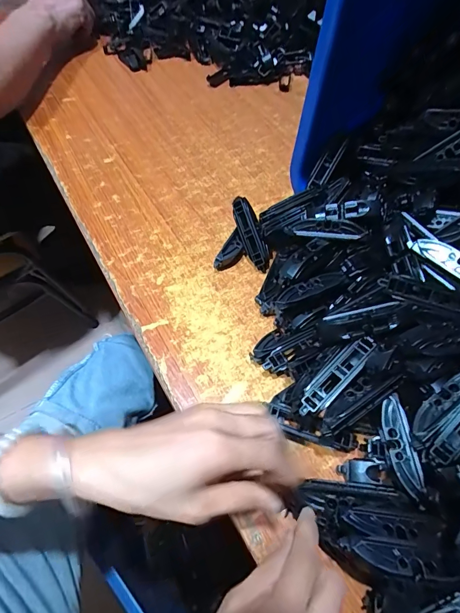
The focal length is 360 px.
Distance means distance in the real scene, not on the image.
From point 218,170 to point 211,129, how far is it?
8.7cm

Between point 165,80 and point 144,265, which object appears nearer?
point 144,265

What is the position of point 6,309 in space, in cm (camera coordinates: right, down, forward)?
(-47.7, 0.6, 76.4)

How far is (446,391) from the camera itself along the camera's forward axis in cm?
26.2

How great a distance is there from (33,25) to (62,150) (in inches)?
8.61

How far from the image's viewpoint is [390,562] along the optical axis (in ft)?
0.704

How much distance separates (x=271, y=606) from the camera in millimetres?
195

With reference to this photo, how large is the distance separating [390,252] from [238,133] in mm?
314

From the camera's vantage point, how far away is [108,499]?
211mm

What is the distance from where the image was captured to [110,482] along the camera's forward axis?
21.1 cm

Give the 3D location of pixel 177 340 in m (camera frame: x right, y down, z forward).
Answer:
(-0.051, 0.033, 0.342)

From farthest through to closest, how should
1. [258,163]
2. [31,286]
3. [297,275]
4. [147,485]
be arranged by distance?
[31,286] > [258,163] > [297,275] > [147,485]

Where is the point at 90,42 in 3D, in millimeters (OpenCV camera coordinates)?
(-240, -457, 617)

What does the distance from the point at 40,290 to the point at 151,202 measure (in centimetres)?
47.8

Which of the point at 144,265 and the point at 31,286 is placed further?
the point at 31,286

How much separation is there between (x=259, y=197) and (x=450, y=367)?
0.945 feet

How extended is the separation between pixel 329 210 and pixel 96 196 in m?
0.277

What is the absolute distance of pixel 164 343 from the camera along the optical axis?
13.40 inches

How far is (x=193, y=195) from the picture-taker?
44.9cm

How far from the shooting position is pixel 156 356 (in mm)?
334

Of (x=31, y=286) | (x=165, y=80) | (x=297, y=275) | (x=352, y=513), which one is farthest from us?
(x=31, y=286)

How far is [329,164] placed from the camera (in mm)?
409

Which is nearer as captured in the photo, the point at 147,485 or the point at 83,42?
the point at 147,485
